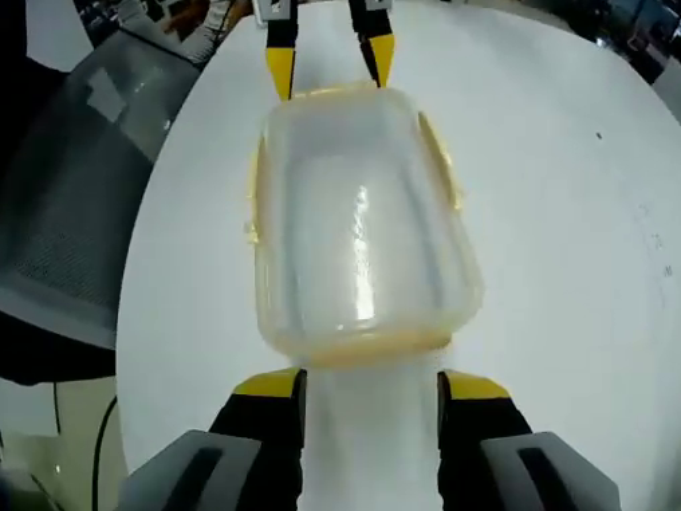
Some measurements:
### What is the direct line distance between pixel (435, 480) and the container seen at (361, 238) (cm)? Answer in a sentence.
Going straight from pixel (435, 480) to the container seen at (361, 238) covers 18.8 cm.

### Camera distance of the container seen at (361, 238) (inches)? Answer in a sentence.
The range from the camera to the container seen at (361, 238) is 8.4 in.

